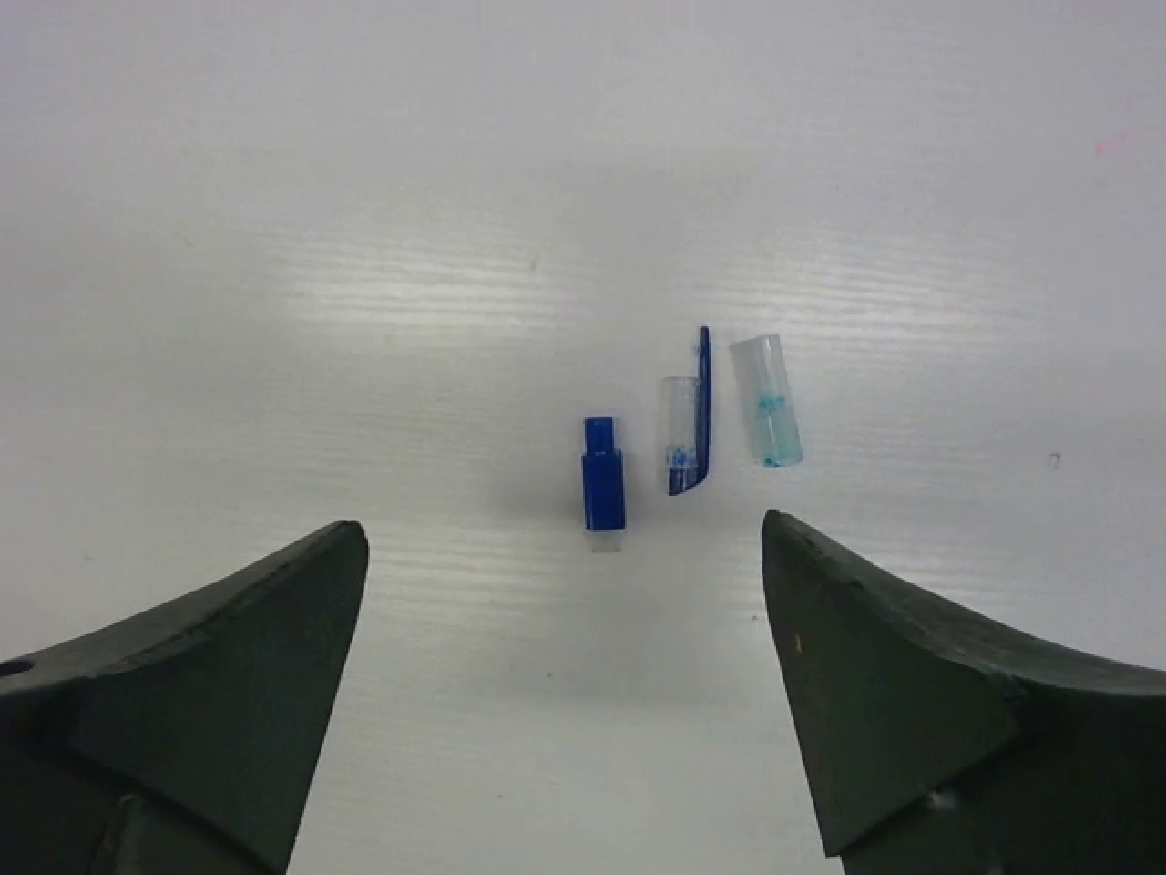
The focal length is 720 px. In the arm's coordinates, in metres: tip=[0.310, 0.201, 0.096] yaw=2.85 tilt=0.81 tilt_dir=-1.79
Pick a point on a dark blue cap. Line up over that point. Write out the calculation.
Dark blue cap: pixel (602, 478)
Where the gripper would land: (585, 493)
Offset right in the picture ≈ 0.005 m
Offset up in the picture ≈ 0.005 m
Picture right, in the arm's axes = (cos(yaw), sin(yaw)) = (cos(2.85), sin(2.85)) = (-0.958, 0.287)
Picture up, in the arm's axes = (-sin(yaw), cos(yaw)) = (-0.287, -0.958)
Move = offset right × picture right + offset up × picture up = 0.005 × (-0.958, 0.287) + 0.005 × (-0.287, -0.958) = (-0.006, -0.003) m
Target = tip + move = (0.310, 0.201) + (-0.006, -0.003) = (0.304, 0.198) m
Length of the move = √((-0.006)² + (-0.003)²) = 0.007 m
Lined up before moving (within 0.02 m)? 0.007 < 0.02, so yes
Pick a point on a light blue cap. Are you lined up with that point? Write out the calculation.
Light blue cap: pixel (769, 423)
Where the gripper would land: (585, 493)
Offset right in the picture ≈ 0.053 m
Offset up in the picture ≈ 0.020 m
Picture right, in the arm's axes = (cos(yaw), sin(yaw)) = (cos(2.85), sin(2.85)) = (-0.958, 0.287)
Picture up, in the arm's axes = (-sin(yaw), cos(yaw)) = (-0.287, -0.958)
Move = offset right × picture right + offset up × picture up = 0.053 × (-0.958, 0.287) + 0.020 × (-0.287, -0.958) = (-0.057, -0.004) m
Target = tip + move = (0.310, 0.201) + (-0.057, -0.004) = (0.253, 0.197) m
Length of the move = √((-0.057)² + (-0.004)²) = 0.057 m
Lined up (within 0.02 m)? 0.057 ≥ 0.02, so no
